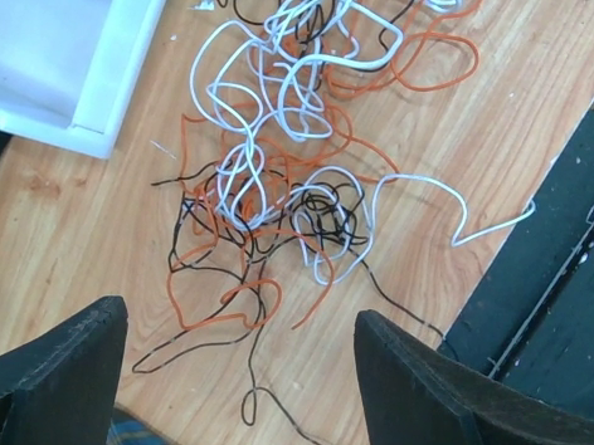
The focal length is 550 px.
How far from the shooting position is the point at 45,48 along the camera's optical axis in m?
0.36

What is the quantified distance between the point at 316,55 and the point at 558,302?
0.647ft

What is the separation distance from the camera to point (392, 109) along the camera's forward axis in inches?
12.90

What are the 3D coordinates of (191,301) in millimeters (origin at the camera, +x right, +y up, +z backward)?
(-71, -53, -358)

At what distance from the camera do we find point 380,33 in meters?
0.32

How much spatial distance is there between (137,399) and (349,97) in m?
0.25

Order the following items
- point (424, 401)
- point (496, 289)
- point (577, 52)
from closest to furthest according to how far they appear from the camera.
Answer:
1. point (424, 401)
2. point (577, 52)
3. point (496, 289)

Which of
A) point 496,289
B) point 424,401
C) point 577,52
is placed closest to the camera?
point 424,401

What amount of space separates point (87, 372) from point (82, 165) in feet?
0.94

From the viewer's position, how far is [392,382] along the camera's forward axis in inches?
4.34

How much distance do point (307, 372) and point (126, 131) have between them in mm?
199

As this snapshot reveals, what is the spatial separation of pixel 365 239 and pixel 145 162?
0.15 m

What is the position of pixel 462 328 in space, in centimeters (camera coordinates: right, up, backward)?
(10.2, -6.6, -34.6)

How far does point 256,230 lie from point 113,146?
113mm

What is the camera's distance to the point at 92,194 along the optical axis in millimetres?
365

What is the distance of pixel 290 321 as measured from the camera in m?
0.35

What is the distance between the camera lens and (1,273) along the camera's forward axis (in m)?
0.38

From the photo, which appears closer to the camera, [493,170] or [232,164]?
[493,170]

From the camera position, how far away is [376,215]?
0.33 metres

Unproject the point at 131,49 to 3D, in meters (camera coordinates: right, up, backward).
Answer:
(-0.098, 0.102, -0.316)

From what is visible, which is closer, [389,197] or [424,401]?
[424,401]

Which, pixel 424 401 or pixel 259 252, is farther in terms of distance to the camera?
pixel 259 252

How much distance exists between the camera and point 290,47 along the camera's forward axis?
0.34 meters
